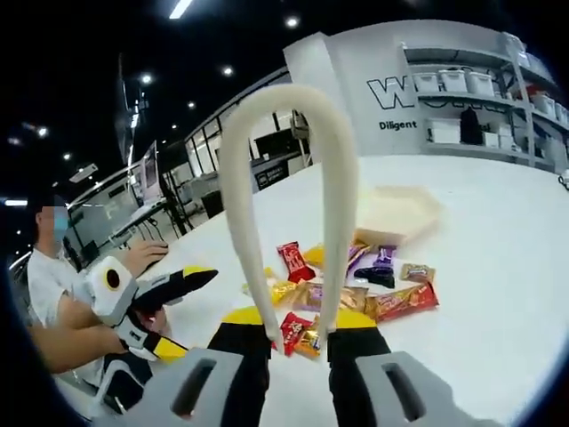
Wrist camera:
Operator: If you measured from the camera, would the surface at [449, 250] or the surface at [258, 173] be closer?
Robot: The surface at [449, 250] is closer to the camera.
Operator: What's the camera depth reading for the surface at [178, 131]? In m, please.
Robot: Maybe 4.16 metres.
Operator: Estimate the real-world distance between the surface at [177, 254] and the surface at [211, 198]. In m, please.
Robot: Estimated: 2.38 metres.
